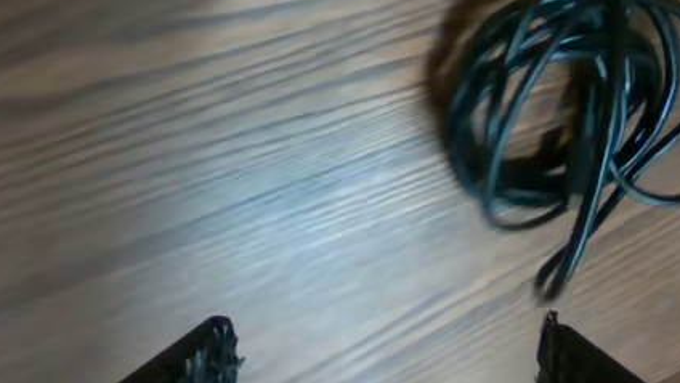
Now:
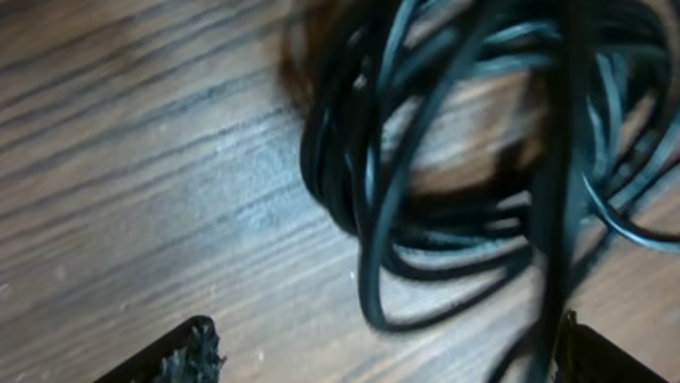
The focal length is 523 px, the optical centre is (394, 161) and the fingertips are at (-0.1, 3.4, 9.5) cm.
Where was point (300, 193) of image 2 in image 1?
[419, 145]
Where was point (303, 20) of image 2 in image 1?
[445, 28]
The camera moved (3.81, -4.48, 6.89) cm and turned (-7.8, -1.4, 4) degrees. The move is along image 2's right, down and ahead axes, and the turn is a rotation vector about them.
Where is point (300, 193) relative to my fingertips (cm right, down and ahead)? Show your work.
Same point in image 1: (419, 145)
Lens distortion: small
With the camera's turn undone = (419, 145) rotated by (7.8, 1.4, -4) degrees = (429, 71)
Disparity in x = 429 - 300 = 129 px
Pixels from centre = 429 - 394 = 35 px
Depth = (focal length × move right - pixels from centre × move ahead) / disparity = (523 × 3.81 - 35 × 6.89) / 129 = (1992.63 - 241.15) / 129 = 1751.48 / 129 = 13.6 cm
Right of the camera = (x - centre x) × depth / focal length = (300 - 394) × 13.6 / 523 = -2.4 cm
Down from the camera = (y - centre y) × depth / focal length = (193 - 161) × 13.6 / 523 = 0.8 cm
From the fingertips = (right, down, depth) - fingertips = (-2.4, 0.8, 13.6) - (-0.1, 3.4, 9.5) = (-2.3, -2.6, 4.1) cm
Between the fingers? no
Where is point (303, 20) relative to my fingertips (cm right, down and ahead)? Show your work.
Same point in image 1: (445, 28)
Lens distortion: small
With the camera's turn undone = (445, 28) rotated by (7.8, 1.4, -4) degrees = (448, -55)
Disparity in x = 448 - 303 = 145 px
Pixels from centre = 448 - 394 = 54 px
Depth = (focal length × move right - pixels from centre × move ahead) / disparity = (523 × 3.81 - 54 × 6.89) / 145 = (1992.63 - 372.06) / 145 = 1620.57 / 145 = 11.2 cm
Right of the camera = (x - centre x) × depth / focal length = (303 - 394) × 11.2 / 523 = -1.9 cm
Down from the camera = (y - centre y) × depth / focal length = (20 - 161) × 11.2 / 523 = -3.0 cm
From the fingertips = (right, down, depth) - fingertips = (-1.9, -3.0, 11.2) - (-0.1, 3.4, 9.5) = (-1.8, -6.4, 1.7) cm
Between the fingers? no
